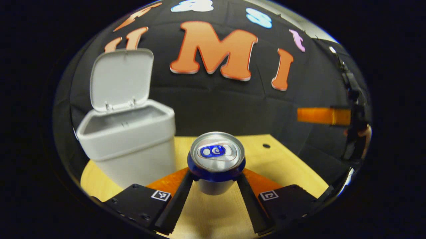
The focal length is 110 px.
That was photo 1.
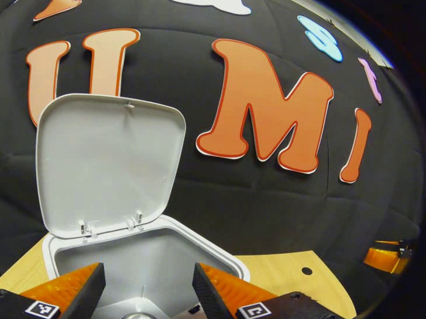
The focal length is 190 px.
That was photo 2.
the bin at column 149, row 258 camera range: 0.319 meters
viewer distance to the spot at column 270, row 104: 0.419 meters
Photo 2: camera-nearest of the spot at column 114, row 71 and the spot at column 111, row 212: The spot at column 111, row 212
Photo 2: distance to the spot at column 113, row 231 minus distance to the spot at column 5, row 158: -0.058 meters
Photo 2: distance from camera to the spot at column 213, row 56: 0.371 meters
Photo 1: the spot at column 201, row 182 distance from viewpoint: 0.100 meters
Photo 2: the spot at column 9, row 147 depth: 0.298 meters
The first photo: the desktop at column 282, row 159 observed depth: 0.499 meters
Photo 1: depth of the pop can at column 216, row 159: 0.095 meters
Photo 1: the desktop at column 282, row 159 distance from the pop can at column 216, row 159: 0.619 meters
